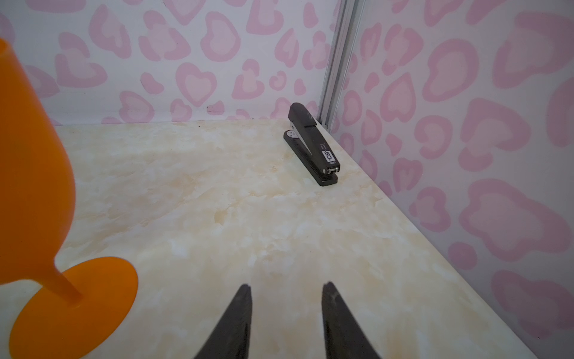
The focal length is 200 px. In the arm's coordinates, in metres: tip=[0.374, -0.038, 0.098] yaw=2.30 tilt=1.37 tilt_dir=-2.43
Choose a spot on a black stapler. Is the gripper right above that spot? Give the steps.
Black stapler: at (311, 146)
Going straight down, the gripper lands at: (271, 354)
Offset right in the image ≈ 0.049 m
Offset up in the image ≈ 0.231 m
Image right, in the arm's axes = (cos(yaw), sin(yaw)) = (cos(2.30), sin(2.30)) = (-0.666, 0.746)
Image up, in the arm's axes = (-sin(yaw), cos(yaw)) = (-0.746, -0.666)
Move = offset right * image right + offset up * image up = 0.049 * (-0.666, 0.746) + 0.231 * (-0.746, -0.666) = (-0.205, -0.117) m
Target = tip + move = (0.374, -0.038) + (-0.205, -0.117) = (0.169, -0.155) m
Length of the move = sqrt((-0.205)^2 + (-0.117)^2) = 0.236 m
Lined up (within 0.02 m)? 0.236 >= 0.02, so no
